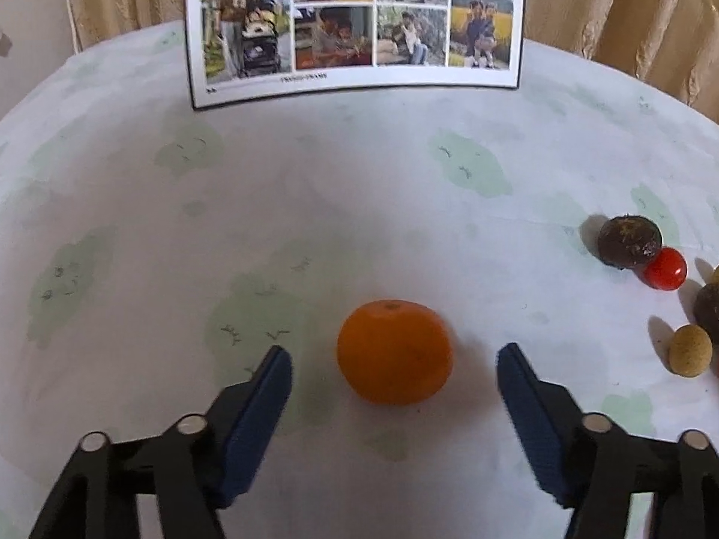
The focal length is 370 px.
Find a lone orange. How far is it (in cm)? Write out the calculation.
Position in the image: (394, 352)
Endpoints: (335, 352), (453, 352)
Size in the image = 453 − 335 = 118 px
Real size ≈ 3.8 cm
Depth = focal length × real size ÷ size in the image = 370 × 3.8 ÷ 118 = 11.9 cm
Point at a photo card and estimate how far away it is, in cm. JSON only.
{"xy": [354, 16], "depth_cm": 24.0}
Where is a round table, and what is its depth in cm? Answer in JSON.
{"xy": [98, 193], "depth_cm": 17.3}
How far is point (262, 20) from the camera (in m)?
0.22
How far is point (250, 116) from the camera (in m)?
0.24
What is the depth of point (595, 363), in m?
0.14
